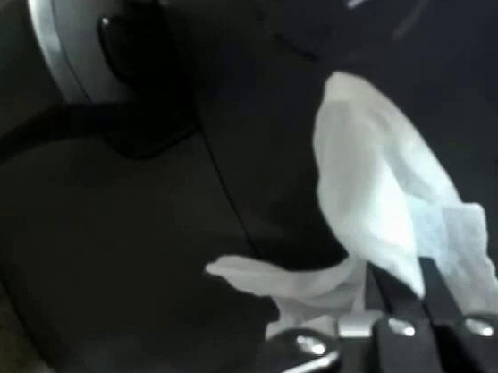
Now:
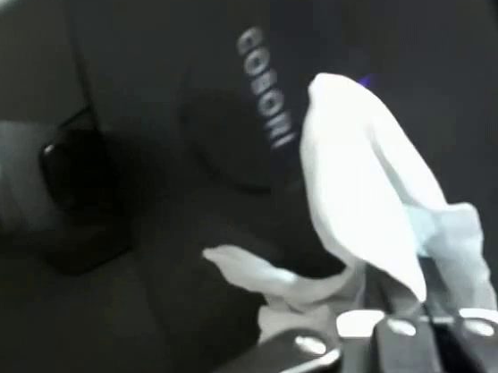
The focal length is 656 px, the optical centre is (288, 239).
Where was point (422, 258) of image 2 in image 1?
moved
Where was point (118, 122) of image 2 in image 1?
out of view
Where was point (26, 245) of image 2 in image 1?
[88, 122]
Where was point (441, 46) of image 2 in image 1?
out of view
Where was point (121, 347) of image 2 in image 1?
[189, 231]
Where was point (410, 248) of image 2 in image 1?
moved
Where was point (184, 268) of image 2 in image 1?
[251, 147]
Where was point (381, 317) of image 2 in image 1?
moved
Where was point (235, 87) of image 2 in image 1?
out of view
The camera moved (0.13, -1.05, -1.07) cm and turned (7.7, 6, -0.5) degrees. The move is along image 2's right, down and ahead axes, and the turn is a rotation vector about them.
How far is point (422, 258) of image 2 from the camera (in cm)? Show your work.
Same point in image 1: it moved, so can't triangulate
Depth: about 15.9 cm
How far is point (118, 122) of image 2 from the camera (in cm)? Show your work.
Same point in image 1: out of view, so can't triangulate
Depth: about 21.3 cm
